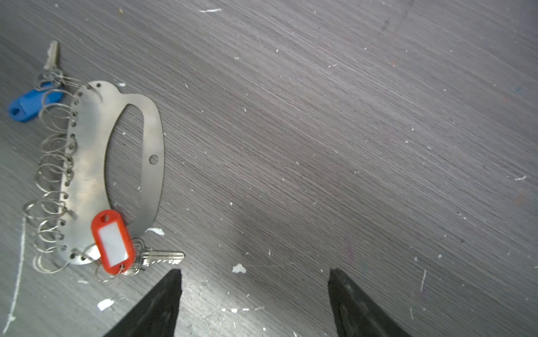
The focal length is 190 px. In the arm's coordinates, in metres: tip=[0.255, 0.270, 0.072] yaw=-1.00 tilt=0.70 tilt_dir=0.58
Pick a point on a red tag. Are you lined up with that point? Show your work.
Red tag: at (112, 242)
Going straight down, the gripper lands at: (255, 254)
Error right in the picture ≈ -0.115 m
Error up in the picture ≈ 0.010 m
Picture right, in the arm's axes = (cos(yaw), sin(yaw)) = (cos(-1.00), sin(-1.00)) = (0.540, -0.841)
Picture up, in the arm's axes = (-sin(yaw), cos(yaw)) = (0.841, 0.540)
Move = error right × picture right + error up × picture up = -0.115 × (0.540, -0.841) + 0.010 × (0.841, 0.540) = (-0.054, 0.102) m
Goal = tip + move = (0.255, 0.270) + (-0.054, 0.102) = (0.201, 0.372) m
Distance to move = √((-0.054)² + 0.102²) = 0.115 m
Lined up (within 0.02 m)? 0.115 ≥ 0.02, so no
